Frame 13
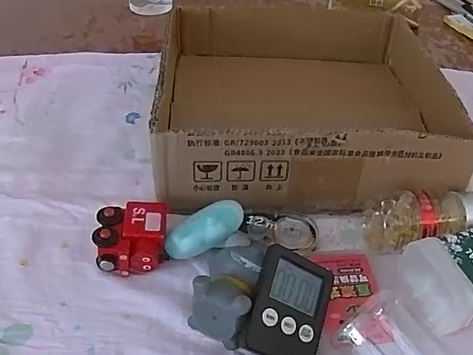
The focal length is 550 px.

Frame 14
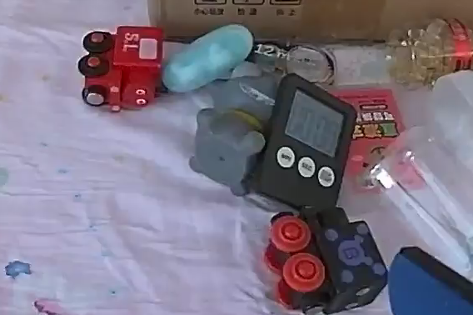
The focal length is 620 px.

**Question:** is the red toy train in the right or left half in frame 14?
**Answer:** left

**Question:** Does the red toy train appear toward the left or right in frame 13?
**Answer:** left

